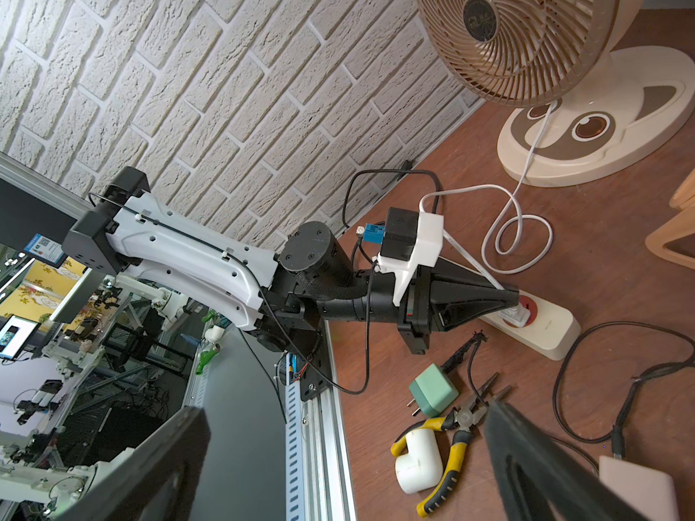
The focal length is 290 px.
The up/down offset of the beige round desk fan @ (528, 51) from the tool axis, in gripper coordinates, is 13 cm up.
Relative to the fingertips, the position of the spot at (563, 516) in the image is lower.
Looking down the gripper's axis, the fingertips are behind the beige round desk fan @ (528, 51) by 30 cm.
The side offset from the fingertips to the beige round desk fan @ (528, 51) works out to 19 cm to the right.
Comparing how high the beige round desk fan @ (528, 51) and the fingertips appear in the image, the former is higher.
